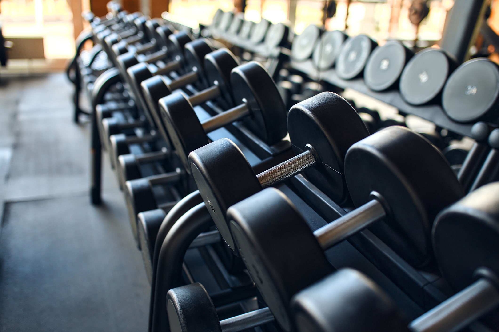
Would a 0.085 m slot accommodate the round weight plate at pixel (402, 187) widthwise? no
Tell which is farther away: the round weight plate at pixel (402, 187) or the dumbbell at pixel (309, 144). The farther one is the dumbbell.
